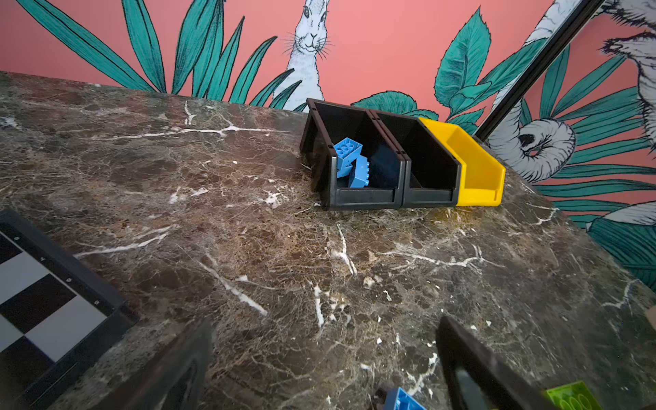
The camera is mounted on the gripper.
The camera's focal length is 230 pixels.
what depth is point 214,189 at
Its depth is about 11.8 inches.

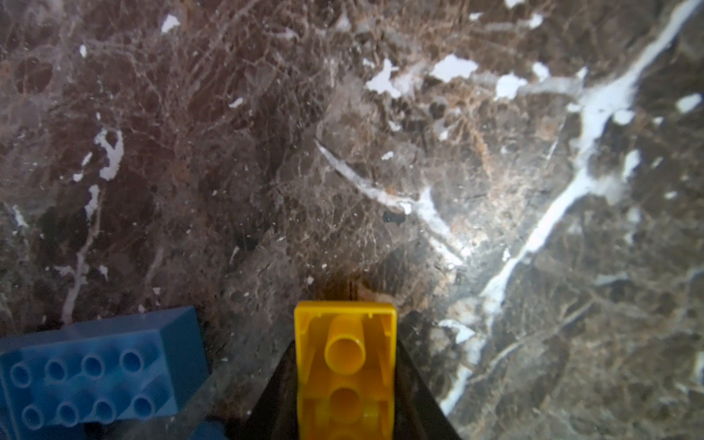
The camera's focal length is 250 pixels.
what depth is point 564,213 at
Its depth is about 3.5 inches.

